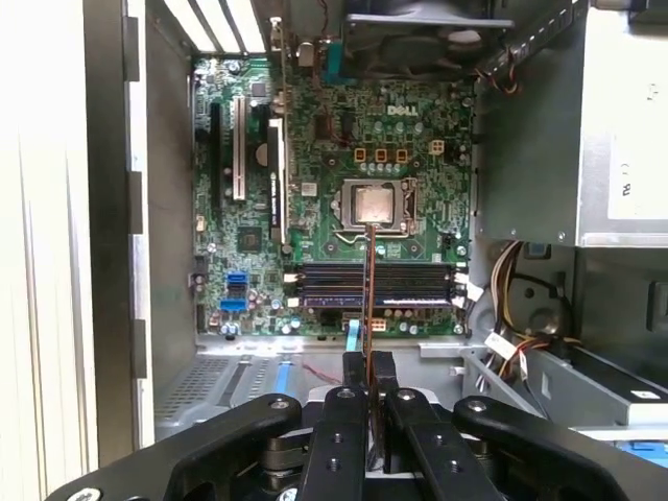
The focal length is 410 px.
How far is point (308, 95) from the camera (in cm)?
35.9
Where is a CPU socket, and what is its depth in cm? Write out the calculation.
Location: (381, 203)
Edge pixels: (332, 206), (414, 206)
Apparent size = 414 - 332 = 82 px
Physical size ≈ 7.4 cm
Distance from the camera = focal length · physical size / apparent size = 410 · 7.4 / 82 = 37.0 cm
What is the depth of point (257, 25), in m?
0.300
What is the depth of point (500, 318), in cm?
38.3
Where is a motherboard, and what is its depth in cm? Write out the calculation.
Location: (311, 156)
Edge pixels: (328, 337), (334, 47)
Apparent size = √((334 - 328)² + (337 - 47)²) = 290 px
Physical size ≈ 24.3 cm
Distance from the camera = focal length · physical size / apparent size = 410 · 24.3 / 290 = 34.4 cm
